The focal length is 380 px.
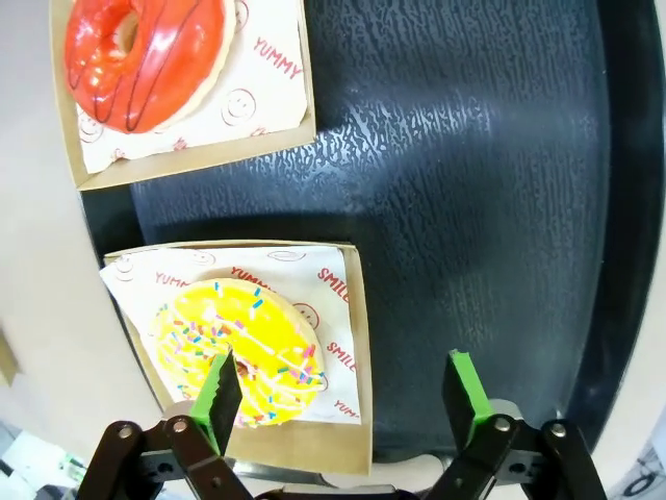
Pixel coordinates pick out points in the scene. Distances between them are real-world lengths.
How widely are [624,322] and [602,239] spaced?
4.6 centimetres

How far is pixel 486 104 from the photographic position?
0.475 feet

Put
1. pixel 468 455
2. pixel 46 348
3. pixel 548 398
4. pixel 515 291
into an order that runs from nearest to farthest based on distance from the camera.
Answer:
pixel 468 455 → pixel 515 291 → pixel 548 398 → pixel 46 348

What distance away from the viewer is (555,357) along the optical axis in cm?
18.8

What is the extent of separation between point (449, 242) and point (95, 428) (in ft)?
1.283

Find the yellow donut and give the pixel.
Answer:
(235,353)

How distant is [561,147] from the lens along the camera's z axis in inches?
5.69

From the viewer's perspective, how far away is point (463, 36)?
0.442 ft

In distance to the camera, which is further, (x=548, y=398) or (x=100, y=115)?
(x=548, y=398)

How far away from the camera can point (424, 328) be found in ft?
0.633

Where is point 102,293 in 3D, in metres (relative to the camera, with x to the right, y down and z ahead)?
(-0.165, 0.024, 0.234)

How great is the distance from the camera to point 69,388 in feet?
0.979

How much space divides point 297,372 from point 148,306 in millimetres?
84

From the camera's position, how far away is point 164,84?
13.0 centimetres

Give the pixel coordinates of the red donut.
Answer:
(146,53)

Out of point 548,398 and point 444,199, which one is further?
point 548,398

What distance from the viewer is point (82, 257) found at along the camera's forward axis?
0.740ft

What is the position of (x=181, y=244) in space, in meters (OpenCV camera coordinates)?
(-0.073, -0.007, 0.173)

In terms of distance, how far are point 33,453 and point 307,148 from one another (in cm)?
85.5
